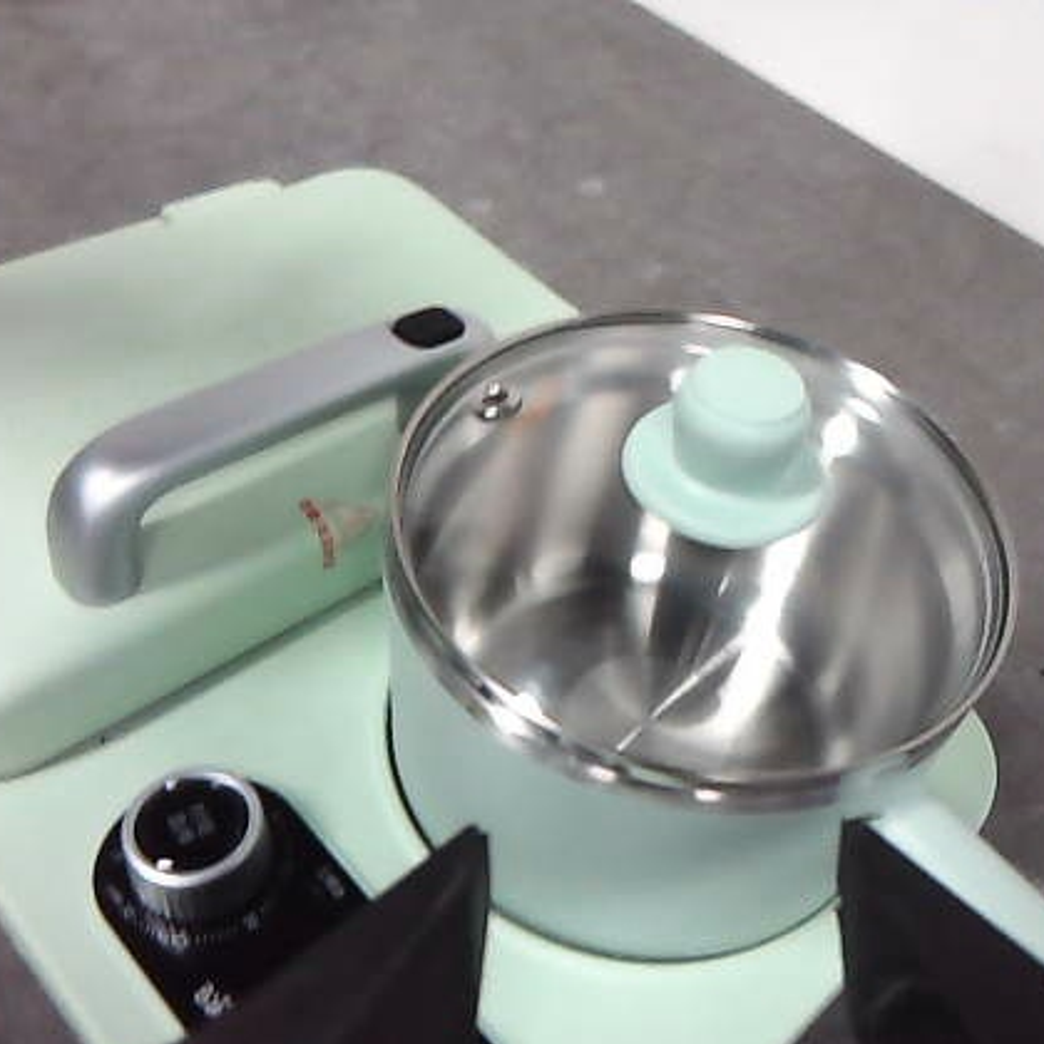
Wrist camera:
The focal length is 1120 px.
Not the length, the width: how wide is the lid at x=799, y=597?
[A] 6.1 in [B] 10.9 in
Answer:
A
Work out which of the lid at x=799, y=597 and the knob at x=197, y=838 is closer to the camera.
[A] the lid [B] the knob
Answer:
B
